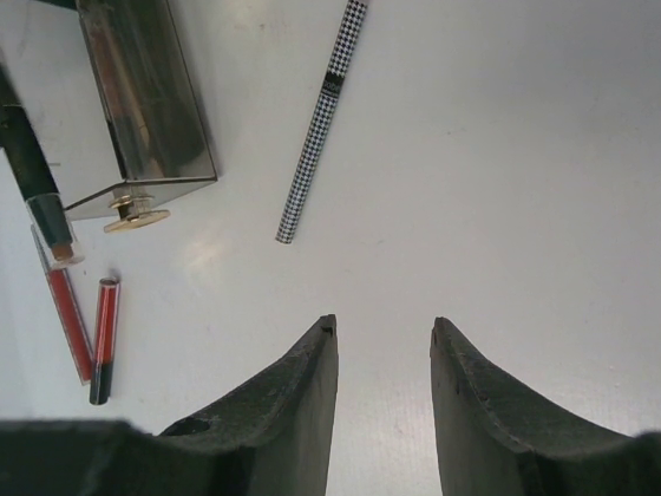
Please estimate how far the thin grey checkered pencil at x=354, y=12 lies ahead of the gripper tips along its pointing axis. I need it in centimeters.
16.8
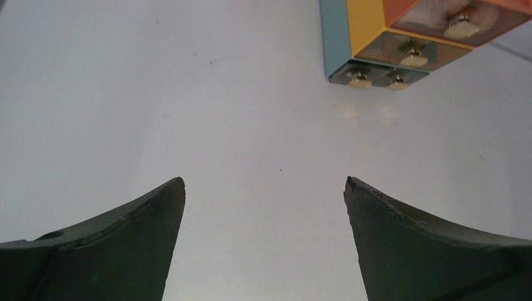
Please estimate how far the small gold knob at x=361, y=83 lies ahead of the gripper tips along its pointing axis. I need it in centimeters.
29.6
